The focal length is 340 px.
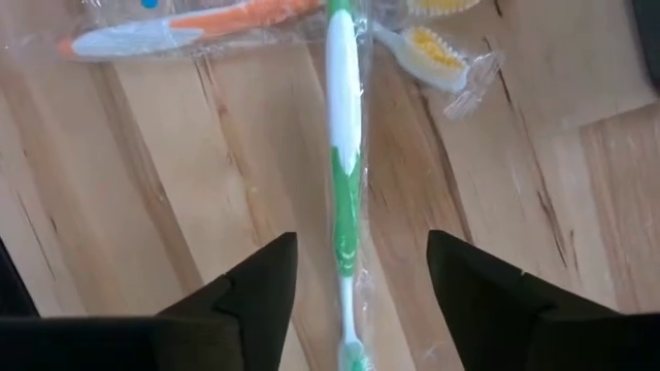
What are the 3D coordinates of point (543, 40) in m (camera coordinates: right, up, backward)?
(0.085, 0.060, -0.135)

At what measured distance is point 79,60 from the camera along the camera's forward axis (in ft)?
0.497

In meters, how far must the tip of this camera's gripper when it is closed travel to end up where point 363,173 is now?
0.046

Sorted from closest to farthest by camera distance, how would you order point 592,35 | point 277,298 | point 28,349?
point 28,349 < point 277,298 < point 592,35

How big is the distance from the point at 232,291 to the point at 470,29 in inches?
5.29

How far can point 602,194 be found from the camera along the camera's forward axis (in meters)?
0.143

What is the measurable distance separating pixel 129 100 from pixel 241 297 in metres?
0.134

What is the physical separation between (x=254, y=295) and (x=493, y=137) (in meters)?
0.122

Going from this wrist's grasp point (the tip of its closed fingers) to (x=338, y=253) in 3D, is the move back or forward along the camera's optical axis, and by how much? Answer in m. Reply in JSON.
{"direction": "forward", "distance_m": 0.037}

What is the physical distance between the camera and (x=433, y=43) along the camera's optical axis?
0.421 ft

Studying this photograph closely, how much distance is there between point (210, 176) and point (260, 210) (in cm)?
2.8

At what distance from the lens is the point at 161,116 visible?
0.502ft

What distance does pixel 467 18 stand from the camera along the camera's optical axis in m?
0.136

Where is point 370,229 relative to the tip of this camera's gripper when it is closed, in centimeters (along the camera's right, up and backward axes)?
(0.5, -0.1, -4.4)

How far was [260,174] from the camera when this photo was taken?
0.504ft

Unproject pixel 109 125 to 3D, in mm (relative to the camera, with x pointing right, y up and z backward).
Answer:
(-107, 29, -156)

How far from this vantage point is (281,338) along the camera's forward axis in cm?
8.4

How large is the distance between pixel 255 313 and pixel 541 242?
5.41 inches

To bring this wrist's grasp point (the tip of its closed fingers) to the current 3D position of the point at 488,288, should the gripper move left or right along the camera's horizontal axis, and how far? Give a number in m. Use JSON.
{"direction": "right", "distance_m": 0.022}

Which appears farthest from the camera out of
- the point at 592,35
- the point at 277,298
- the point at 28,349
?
the point at 592,35

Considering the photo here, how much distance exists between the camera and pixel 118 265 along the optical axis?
0.167 m

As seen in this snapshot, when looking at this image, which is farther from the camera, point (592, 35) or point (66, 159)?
point (66, 159)

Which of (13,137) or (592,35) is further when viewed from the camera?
(13,137)

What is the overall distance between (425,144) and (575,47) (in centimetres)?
7.1

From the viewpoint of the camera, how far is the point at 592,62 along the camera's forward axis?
0.442 ft

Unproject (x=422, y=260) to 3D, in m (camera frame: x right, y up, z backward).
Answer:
(0.040, -0.034, -0.154)

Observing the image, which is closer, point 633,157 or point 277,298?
point 277,298
